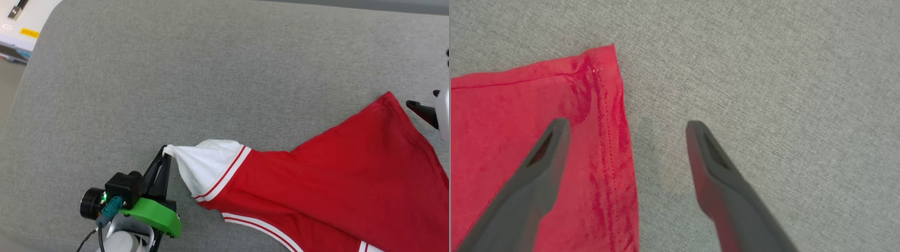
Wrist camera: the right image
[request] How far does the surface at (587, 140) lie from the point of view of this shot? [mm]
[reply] The depth is 162 mm.
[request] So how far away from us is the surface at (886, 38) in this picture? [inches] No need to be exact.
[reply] The depth is 9 in.
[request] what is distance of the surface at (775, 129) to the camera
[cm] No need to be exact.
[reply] Depth: 20 cm.
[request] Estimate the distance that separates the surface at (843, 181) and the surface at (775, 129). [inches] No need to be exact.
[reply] Estimated: 2 in.
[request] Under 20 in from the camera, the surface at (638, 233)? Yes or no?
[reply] Yes
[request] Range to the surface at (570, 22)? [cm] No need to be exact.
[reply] Looks like 16 cm.
